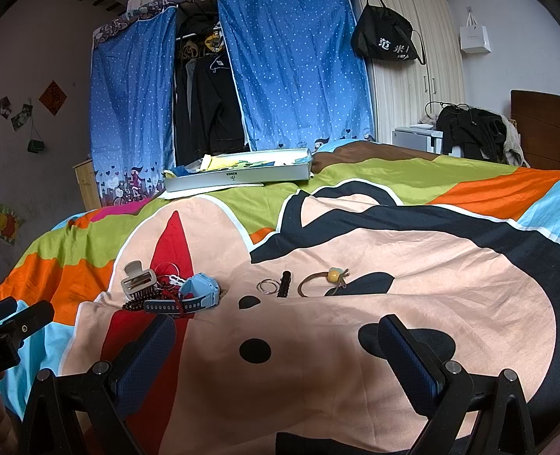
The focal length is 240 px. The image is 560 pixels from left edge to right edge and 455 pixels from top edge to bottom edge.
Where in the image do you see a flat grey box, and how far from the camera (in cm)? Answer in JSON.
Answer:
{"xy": [238, 173], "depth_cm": 49.6}

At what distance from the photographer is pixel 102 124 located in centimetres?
106.2

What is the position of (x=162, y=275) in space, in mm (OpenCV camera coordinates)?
(-202, 80, 373)

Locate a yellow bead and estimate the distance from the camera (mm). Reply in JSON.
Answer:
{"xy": [330, 279], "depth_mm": 322}

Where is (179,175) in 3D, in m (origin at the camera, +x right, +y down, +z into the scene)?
(-0.273, -0.146, 0.606)

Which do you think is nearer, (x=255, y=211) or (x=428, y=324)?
(x=428, y=324)

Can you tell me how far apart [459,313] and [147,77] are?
150.4 cm

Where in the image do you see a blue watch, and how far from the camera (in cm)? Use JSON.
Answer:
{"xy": [197, 291], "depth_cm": 32.3}

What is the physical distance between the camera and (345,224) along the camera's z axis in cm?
38.7

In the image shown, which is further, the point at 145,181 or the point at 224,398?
the point at 145,181

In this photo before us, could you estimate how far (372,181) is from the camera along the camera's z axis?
0.490m

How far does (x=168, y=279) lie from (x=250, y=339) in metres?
0.228

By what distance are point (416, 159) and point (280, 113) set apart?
2.495 feet

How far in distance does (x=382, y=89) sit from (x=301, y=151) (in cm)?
80.3

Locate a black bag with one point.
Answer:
(386, 38)

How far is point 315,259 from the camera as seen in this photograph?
1.185ft

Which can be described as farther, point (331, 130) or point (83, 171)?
point (83, 171)

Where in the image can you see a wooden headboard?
(554, 128)

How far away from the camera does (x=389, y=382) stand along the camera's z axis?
154 mm

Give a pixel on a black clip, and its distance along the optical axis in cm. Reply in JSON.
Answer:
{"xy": [284, 283], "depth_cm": 33.5}

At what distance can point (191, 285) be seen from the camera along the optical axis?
12.97 inches

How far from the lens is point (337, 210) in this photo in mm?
404

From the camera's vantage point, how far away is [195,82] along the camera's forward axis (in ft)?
3.406
